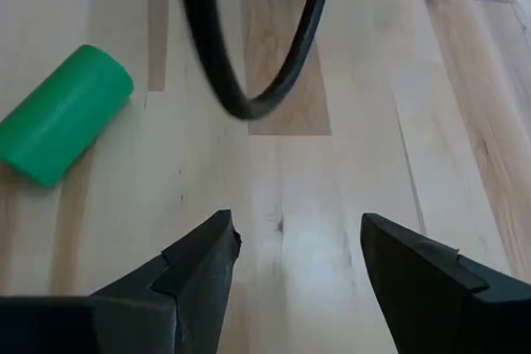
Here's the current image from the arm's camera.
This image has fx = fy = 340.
The green cylinder left of the gripper? (yes/no) Yes
Along the tool's pointing axis, how far past the tip is the green cylinder? Reply in plain English. The axial distance from the jaws to the green cylinder is 36 millimetres.
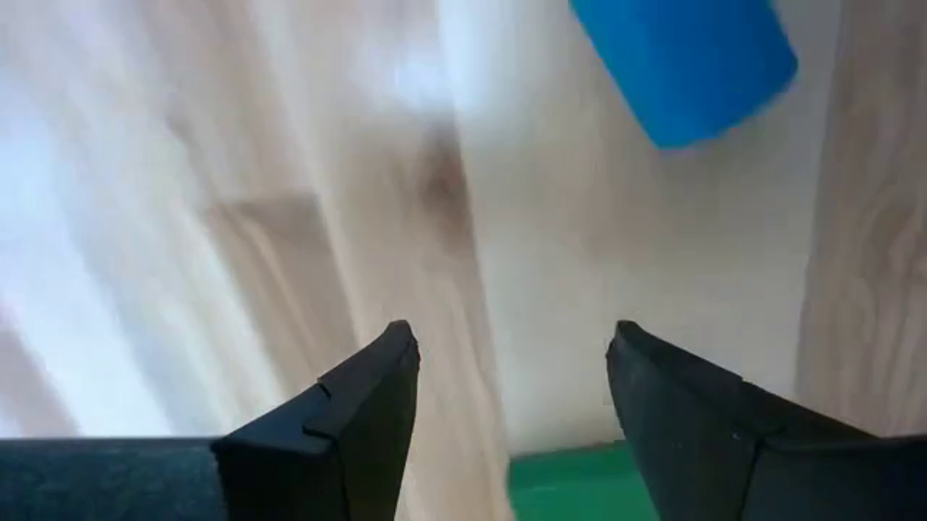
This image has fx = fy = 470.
The green block left of the gripper? (yes/no) No
Along the tool's pointing axis, how far past the tip is the green block? Reply in plain English. The axial distance from the jaws to the green block is 22 millimetres.
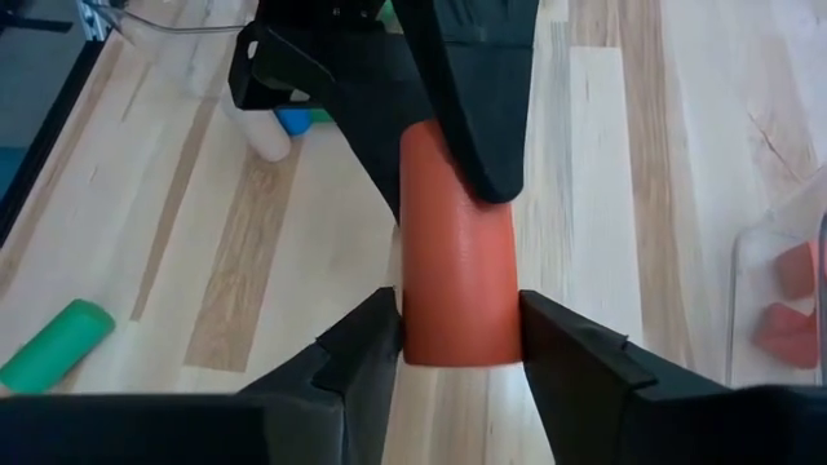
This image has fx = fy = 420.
The blue block at (293, 120) left of the gripper? (yes/no) Yes
Along the tool's pointing axis, how far past the tip is the green cylinder at (82, 324)? Reply in plain English. The axial distance from the jaws to the green cylinder at (82, 324) is 148 millimetres.
